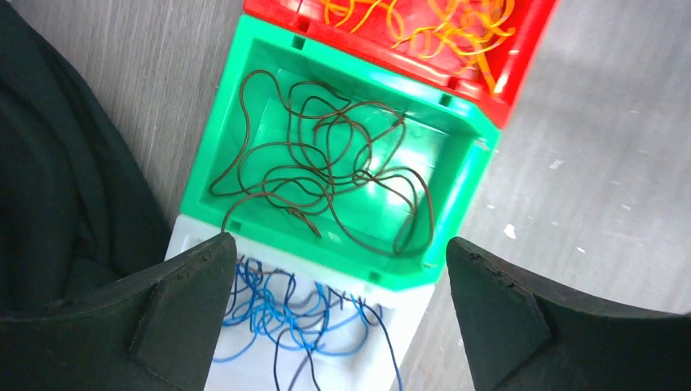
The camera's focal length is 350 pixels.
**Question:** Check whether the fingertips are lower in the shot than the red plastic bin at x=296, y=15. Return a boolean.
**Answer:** true

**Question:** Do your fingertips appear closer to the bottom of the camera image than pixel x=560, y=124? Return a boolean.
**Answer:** true

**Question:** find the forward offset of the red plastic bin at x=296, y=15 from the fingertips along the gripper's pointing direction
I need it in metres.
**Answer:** 0.117 m

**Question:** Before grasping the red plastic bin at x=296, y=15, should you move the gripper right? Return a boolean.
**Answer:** false

